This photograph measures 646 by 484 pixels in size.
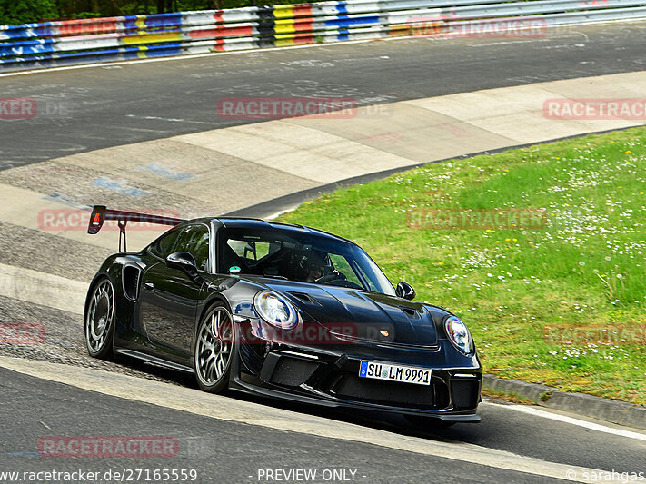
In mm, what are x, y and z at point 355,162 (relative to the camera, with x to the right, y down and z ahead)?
(619, -1496, 36881)

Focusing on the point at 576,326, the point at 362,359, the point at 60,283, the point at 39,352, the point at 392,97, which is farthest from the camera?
the point at 392,97

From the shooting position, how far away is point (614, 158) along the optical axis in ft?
107

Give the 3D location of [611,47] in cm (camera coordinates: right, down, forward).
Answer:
(836, -562, 5641)

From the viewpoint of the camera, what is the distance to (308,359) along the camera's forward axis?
12.7 metres

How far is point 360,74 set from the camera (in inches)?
1912

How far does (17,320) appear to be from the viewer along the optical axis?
1793 cm

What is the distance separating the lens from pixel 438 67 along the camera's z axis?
50.6 metres

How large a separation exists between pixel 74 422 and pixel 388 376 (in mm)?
2874

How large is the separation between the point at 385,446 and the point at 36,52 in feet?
122

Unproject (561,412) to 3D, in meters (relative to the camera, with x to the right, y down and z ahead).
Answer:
(1.88, 1.34, 15.35)

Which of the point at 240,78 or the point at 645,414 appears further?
the point at 240,78

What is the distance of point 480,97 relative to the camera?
4563 centimetres

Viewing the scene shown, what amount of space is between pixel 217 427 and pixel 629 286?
10.8 metres

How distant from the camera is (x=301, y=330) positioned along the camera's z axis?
1289 centimetres

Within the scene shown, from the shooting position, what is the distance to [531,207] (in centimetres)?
2806

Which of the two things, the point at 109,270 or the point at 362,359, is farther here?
the point at 109,270

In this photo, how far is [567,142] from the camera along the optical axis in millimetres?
38259

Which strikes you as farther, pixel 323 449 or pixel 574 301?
pixel 574 301

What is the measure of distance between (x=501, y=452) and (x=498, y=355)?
208 inches

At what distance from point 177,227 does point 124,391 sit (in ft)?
15.7

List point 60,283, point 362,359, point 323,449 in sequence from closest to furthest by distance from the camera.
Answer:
point 323,449 → point 362,359 → point 60,283

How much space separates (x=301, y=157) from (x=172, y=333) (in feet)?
73.1
